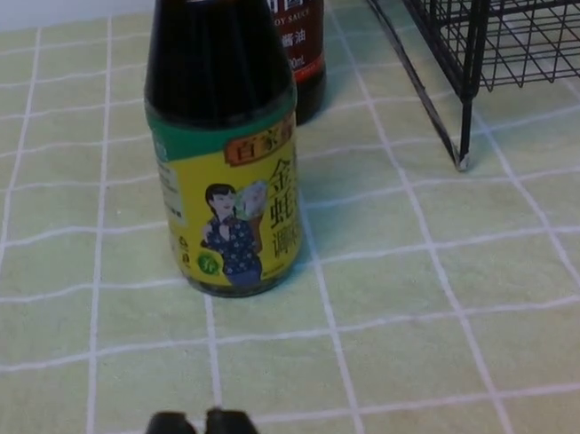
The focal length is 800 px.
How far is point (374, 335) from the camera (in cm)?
31.9
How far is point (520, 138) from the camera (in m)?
0.399
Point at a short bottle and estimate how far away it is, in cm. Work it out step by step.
Pixel: (218, 71)
Opposite edges: (147, 121), (295, 114)
Size in the image = sqrt((295 - 147)**2 + (121 - 114)**2) = 148 px
Real size ~ 5.5 cm
Depth = focal length * real size / size in the image = 800 * 5.5 / 148 = 29.7 cm
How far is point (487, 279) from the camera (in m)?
0.334
